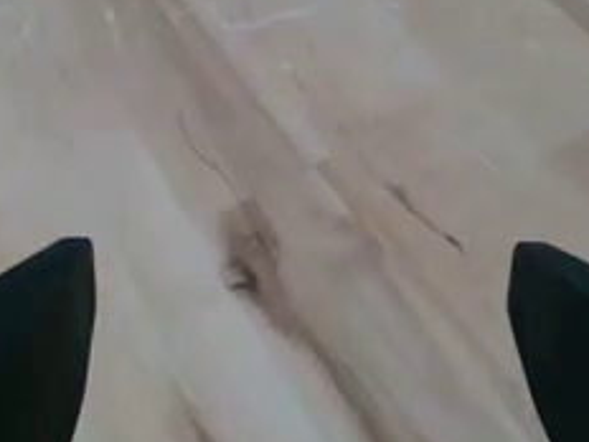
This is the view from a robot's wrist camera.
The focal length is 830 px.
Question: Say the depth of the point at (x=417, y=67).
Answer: Around 24.5 cm.

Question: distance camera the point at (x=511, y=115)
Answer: Around 23.4 cm.

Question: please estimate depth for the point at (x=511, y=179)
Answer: Around 22.2 cm.

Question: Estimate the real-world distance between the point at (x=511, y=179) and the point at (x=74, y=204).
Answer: Around 11.8 cm.

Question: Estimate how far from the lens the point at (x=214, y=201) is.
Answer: Around 22.4 cm.

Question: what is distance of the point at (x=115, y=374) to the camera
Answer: Around 19.9 cm.

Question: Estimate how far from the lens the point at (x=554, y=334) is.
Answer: Around 9.9 cm.

